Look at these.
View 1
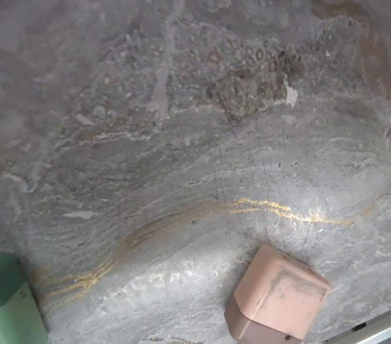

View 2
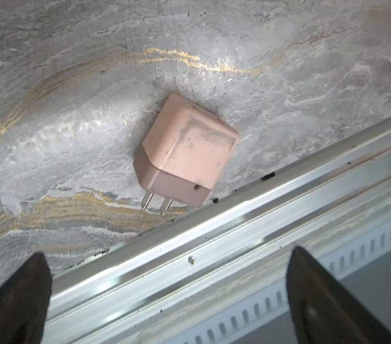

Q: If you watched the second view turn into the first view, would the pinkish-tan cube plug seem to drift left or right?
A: right
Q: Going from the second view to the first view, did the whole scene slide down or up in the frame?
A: down
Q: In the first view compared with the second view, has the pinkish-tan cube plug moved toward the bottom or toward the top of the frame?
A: toward the bottom
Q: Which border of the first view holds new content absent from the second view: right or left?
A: left
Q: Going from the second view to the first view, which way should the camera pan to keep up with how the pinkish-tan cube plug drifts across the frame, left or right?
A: right
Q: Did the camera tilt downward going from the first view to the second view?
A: yes
